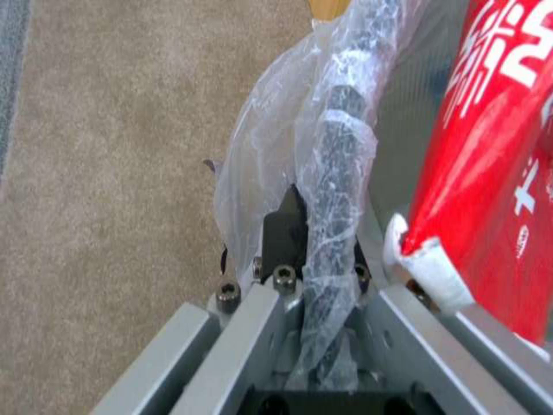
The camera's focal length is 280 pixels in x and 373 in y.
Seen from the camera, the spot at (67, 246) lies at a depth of 381 millimeters.
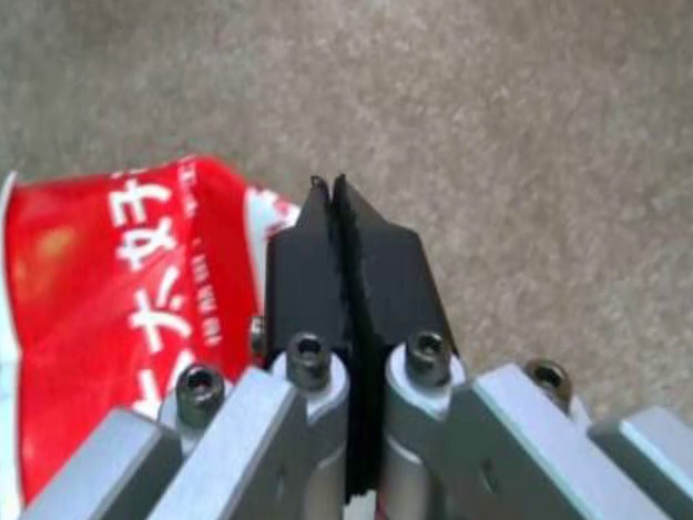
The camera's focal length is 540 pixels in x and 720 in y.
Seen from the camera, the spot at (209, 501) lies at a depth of 65 millimeters.
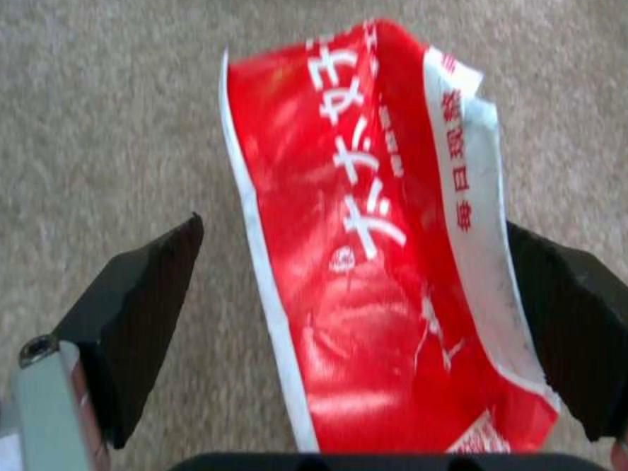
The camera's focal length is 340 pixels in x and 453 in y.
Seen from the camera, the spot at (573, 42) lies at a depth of 246 millimeters.
